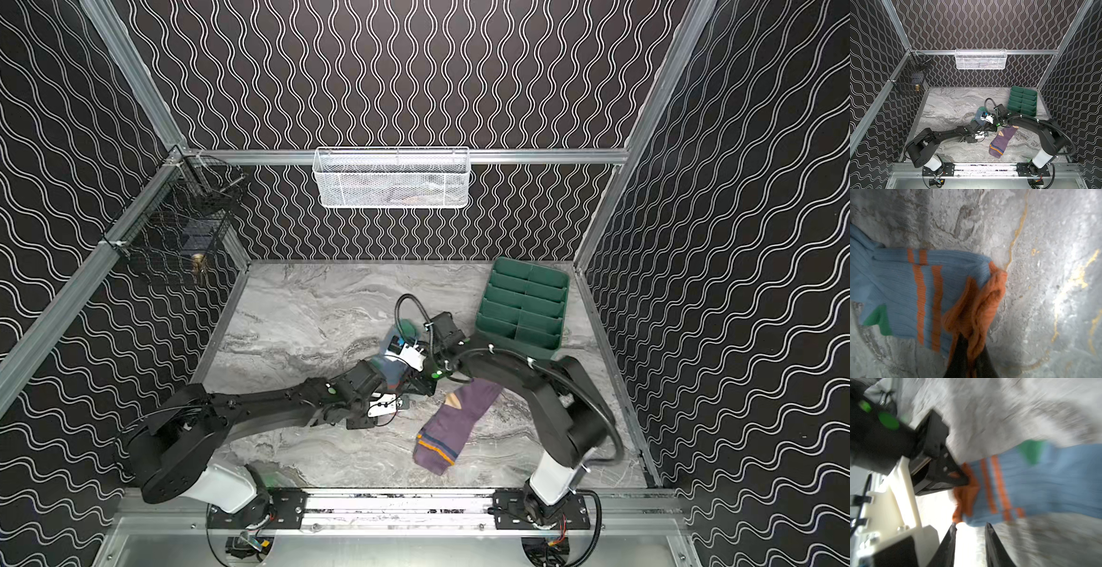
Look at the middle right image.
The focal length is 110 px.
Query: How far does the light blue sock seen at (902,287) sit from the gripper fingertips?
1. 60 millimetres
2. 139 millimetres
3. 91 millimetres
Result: 3. 91 millimetres
